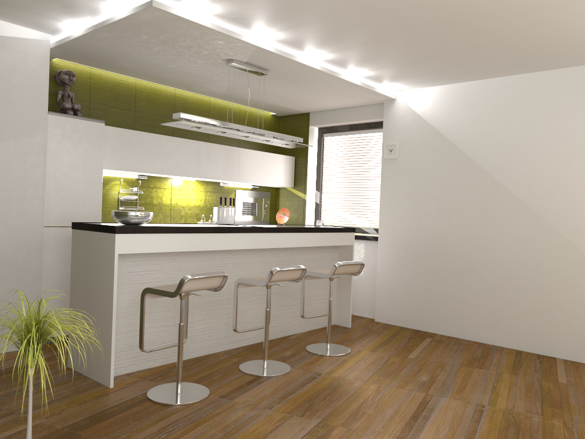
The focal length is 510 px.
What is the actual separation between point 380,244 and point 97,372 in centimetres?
357

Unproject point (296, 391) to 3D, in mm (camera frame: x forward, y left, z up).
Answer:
(3631, -27, -1230)

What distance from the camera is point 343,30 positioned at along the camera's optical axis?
13.3 ft

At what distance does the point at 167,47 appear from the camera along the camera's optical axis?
173 inches

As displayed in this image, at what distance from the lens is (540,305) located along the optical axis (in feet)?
16.1

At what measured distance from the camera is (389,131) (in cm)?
605

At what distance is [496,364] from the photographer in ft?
14.8

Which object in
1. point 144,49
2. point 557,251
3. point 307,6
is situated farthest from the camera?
point 557,251

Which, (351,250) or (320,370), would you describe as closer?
(320,370)

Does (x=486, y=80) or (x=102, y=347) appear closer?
(x=102, y=347)

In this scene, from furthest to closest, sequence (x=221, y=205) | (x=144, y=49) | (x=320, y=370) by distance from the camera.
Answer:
(x=221, y=205), (x=144, y=49), (x=320, y=370)

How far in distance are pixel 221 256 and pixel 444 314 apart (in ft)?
8.59

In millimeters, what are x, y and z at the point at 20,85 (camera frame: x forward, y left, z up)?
(4279, 2299, 1132)

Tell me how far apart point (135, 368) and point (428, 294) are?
328 cm

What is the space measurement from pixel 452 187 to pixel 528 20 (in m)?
2.13

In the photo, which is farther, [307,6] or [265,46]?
[265,46]

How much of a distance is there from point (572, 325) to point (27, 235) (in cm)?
499

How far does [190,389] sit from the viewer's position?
355 cm

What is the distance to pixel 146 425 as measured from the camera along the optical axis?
2.96 metres

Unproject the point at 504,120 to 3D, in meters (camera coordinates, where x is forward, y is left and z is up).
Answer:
(5.17, -2.16, 1.01)

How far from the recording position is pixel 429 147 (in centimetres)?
571

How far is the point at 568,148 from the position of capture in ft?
15.7

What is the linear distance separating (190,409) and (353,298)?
3572 mm
